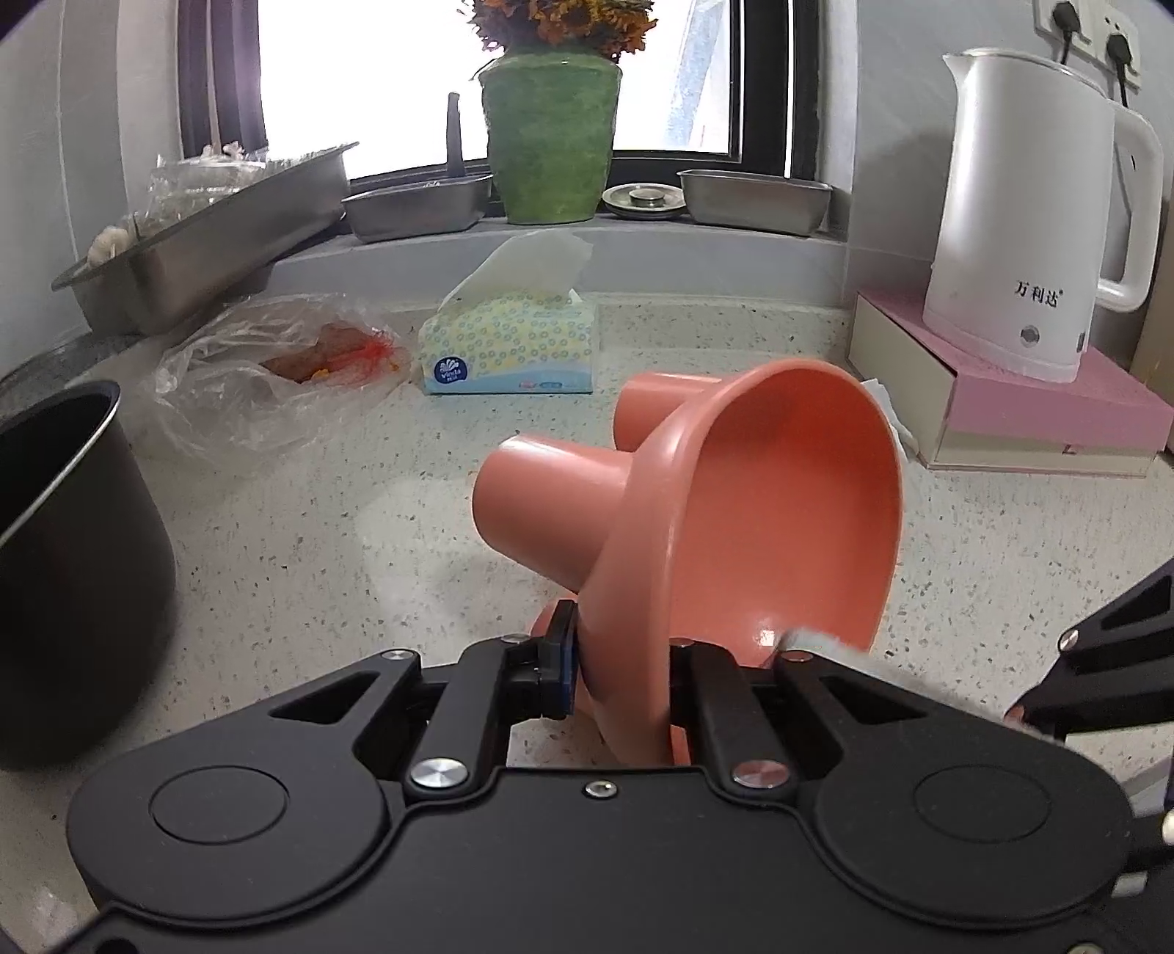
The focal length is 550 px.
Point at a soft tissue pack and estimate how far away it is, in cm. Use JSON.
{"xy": [511, 329], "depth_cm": 38.0}
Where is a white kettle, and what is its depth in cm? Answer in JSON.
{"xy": [1017, 282], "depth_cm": 27.0}
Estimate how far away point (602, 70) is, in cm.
36.7
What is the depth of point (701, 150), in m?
0.573
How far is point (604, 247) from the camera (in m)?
0.444
